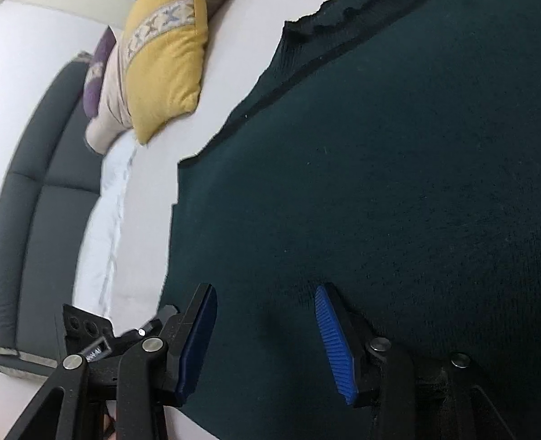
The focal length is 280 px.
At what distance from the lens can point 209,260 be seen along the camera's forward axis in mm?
209

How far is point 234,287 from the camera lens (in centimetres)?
17.8

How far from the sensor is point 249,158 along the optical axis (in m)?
0.204

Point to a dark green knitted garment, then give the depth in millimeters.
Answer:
[431, 156], 101 millimeters

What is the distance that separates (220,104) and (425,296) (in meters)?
0.298

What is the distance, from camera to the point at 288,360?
13.2cm

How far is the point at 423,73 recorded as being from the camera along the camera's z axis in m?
0.107

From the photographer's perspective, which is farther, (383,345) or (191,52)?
(191,52)

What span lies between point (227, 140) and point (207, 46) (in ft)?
1.210

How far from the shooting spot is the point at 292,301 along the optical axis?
14.1 cm

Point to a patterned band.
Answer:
(162, 21)

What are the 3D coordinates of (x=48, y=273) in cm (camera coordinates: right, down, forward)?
(-107.4, 25.9, 101.5)

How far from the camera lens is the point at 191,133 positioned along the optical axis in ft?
1.222

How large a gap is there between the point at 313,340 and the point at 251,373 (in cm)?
5.0

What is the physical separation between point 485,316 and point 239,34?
420 mm

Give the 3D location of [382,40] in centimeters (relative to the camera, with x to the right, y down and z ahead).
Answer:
(6.6, -10.5, 13.0)

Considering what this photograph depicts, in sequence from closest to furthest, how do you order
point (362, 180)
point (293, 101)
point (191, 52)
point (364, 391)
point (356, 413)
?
point (364, 391), point (356, 413), point (362, 180), point (293, 101), point (191, 52)

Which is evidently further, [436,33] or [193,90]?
[193,90]

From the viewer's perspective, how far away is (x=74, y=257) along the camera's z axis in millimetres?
1123
